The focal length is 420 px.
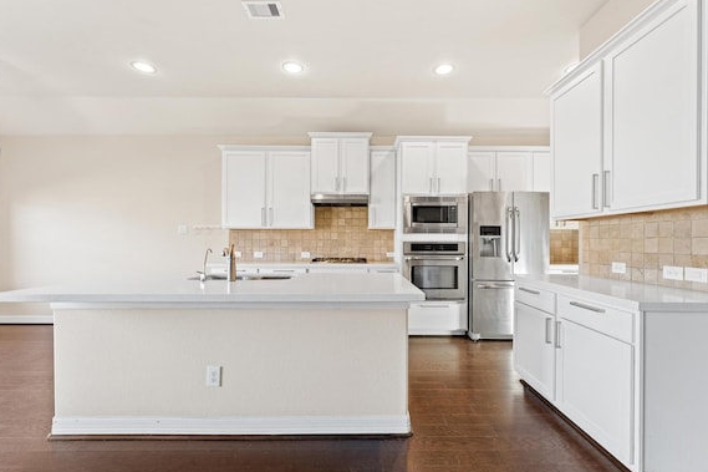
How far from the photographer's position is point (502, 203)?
4.82 meters

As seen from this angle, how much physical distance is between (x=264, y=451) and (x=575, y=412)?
6.00 ft

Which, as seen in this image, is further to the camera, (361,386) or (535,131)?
(535,131)

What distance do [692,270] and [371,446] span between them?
2.03 metres

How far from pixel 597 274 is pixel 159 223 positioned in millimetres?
5180

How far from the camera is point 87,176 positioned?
569cm

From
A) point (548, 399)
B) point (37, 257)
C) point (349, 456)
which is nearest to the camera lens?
point (349, 456)

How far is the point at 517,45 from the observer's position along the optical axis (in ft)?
12.5

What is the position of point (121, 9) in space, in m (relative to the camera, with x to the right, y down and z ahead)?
(-1.88, -1.83, 3.40)

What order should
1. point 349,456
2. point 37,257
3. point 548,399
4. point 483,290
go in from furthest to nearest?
point 37,257
point 483,290
point 548,399
point 349,456

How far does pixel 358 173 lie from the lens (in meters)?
5.09

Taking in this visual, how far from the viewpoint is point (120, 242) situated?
18.6 feet

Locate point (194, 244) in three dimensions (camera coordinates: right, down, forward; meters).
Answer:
(-2.16, 0.12, 5.67)

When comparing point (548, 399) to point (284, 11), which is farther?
point (284, 11)

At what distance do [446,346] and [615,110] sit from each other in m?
2.89

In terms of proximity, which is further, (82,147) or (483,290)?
(82,147)

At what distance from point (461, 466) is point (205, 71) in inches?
167

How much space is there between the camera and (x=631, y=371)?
194cm

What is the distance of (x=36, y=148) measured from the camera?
225 inches

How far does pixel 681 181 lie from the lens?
1974 mm

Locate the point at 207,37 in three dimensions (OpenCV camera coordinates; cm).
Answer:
(-132, -178, 376)

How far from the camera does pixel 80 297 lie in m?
2.22

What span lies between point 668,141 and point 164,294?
107 inches
